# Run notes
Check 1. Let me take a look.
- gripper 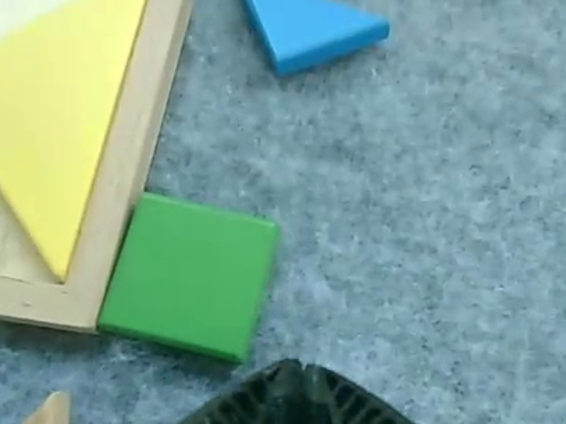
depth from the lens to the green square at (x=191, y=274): 15 centimeters
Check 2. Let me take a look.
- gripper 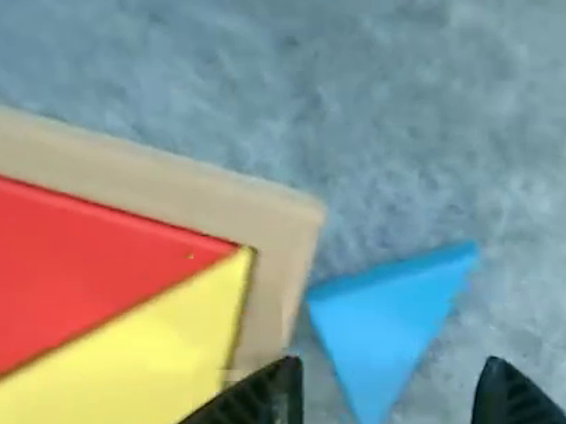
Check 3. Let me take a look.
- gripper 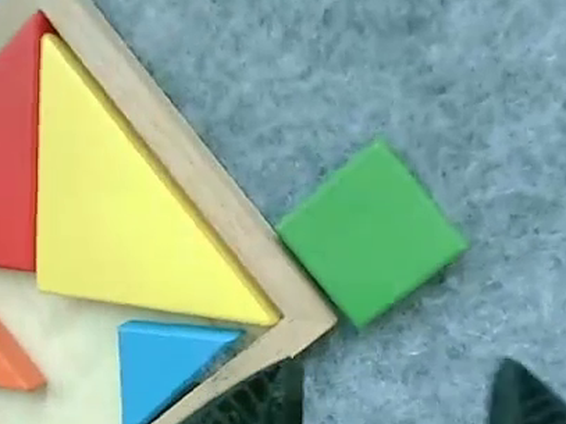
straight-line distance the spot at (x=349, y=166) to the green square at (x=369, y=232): 2 centimeters
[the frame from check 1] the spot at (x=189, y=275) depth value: 15 centimeters
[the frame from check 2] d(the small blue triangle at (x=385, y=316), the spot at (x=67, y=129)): 7 centimeters
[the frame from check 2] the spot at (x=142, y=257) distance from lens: 12 centimeters
